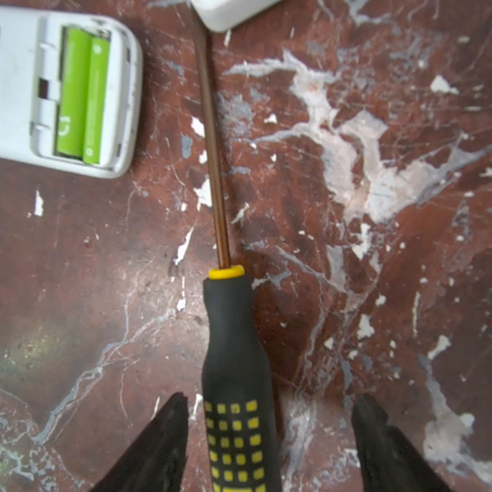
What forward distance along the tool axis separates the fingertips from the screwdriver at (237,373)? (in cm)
0.7

